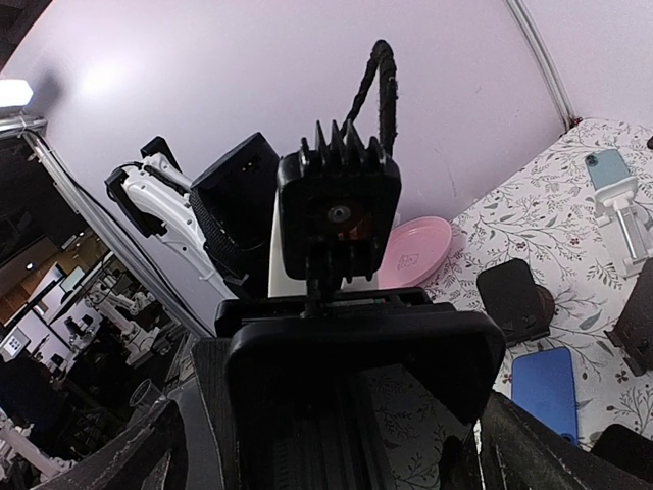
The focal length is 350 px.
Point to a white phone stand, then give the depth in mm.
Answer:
(624, 218), 312 mm

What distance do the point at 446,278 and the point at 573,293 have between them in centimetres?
22.3

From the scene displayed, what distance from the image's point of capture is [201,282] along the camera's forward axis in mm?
743

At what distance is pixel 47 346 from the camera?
8.943 ft

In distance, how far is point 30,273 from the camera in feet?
10.120

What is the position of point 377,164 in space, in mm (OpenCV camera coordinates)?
(13, -21, 91)

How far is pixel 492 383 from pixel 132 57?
75.7 centimetres

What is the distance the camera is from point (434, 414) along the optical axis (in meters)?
0.086

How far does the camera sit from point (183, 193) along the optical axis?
335 millimetres

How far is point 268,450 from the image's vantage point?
3.36 inches

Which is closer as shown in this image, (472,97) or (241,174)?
(241,174)

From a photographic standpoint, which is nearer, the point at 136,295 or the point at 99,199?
the point at 99,199

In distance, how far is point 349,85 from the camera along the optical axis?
627 millimetres

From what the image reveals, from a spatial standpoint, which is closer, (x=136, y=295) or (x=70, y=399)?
(x=136, y=295)

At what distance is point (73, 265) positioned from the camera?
363.5 centimetres

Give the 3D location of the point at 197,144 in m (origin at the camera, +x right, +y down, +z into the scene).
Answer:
(-0.258, -0.194, 0.638)

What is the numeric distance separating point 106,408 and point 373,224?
3.729 meters

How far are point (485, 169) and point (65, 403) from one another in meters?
3.428

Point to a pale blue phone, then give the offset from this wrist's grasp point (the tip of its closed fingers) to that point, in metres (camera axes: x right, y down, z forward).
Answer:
[604, 168], offset (0.475, -0.179, 0.364)
